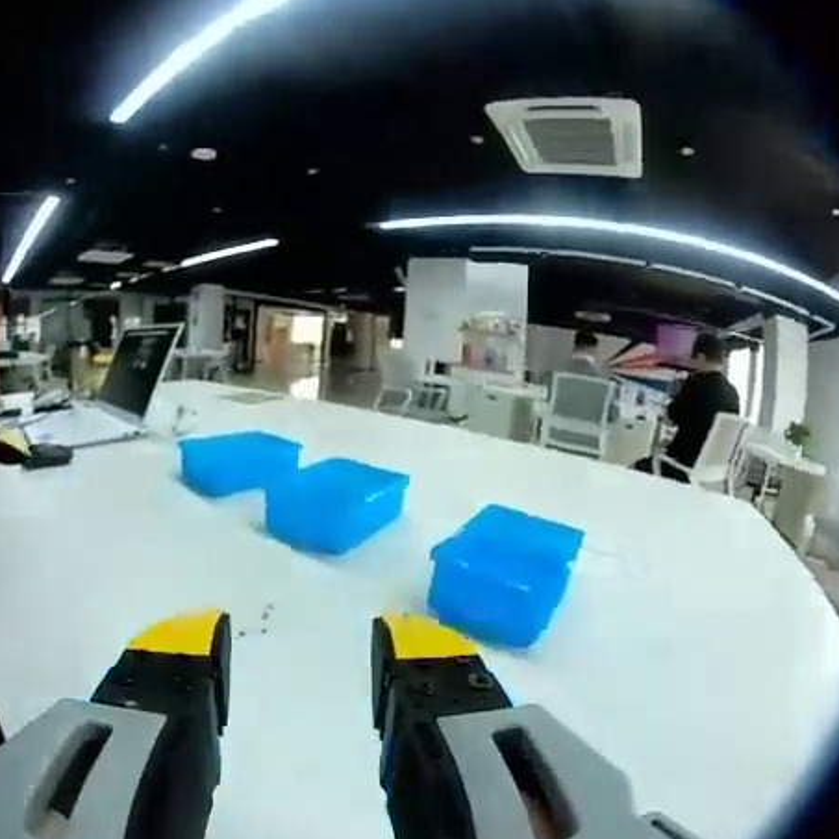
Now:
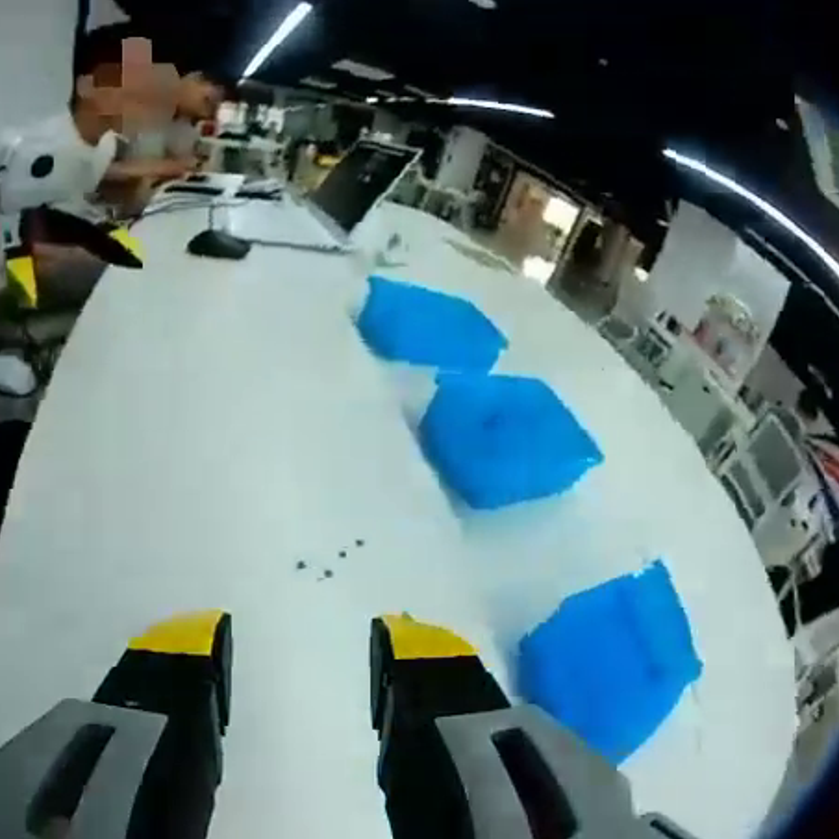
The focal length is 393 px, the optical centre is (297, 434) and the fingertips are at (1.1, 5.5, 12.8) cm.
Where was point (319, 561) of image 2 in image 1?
[252, 626]
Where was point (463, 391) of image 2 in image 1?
[286, 489]
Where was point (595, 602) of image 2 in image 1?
[458, 543]
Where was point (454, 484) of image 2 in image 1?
[313, 548]
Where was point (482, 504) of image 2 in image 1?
[341, 550]
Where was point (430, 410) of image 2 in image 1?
[268, 515]
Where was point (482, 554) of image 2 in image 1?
[363, 576]
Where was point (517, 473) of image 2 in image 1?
[355, 518]
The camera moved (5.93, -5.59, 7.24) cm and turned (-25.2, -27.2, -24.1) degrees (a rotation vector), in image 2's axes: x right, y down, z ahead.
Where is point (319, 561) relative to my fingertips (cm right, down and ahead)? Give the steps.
Match in image 1: (252, 626)
Lens distortion: too large to triangulate
Depth by eye: about 23.9 cm
Right of the camera: about 1.4 cm
Down from the camera: about 8.0 cm
Offset = (right, down, depth) - fingertips = (1.4, 8.0, 23.9) - (1.1, 5.5, 12.8) = (0.3, 2.5, 11.1) cm
Between the fingers? no
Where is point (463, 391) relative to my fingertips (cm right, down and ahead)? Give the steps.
Match in image 1: (286, 489)
Lens distortion: small
Corrected for the turn = (286, 489) rotated by (25.2, 27.2, 24.1) degrees = (500, 344)
Shift in y = 344 - 391 = -47 px
Pixels from centre = 344 - 434 = -90 px
Depth = (focal length * move down - pixels from centre * move ahead) / shift = (393 * (-5.59) - (-90) * 7.24) / (-47) = (-2196.87 - (-651.6)) / (-47) = -1545.27 / (-47) = 32.9 cm
Right of the camera: about 15.0 cm
Down from the camera: about -3.9 cm
Offset = (right, down, depth) - fingertips = (15.0, -3.9, 32.9) - (1.1, 5.5, 12.8) = (13.9, -9.4, 20.1) cm
Between the fingers? no
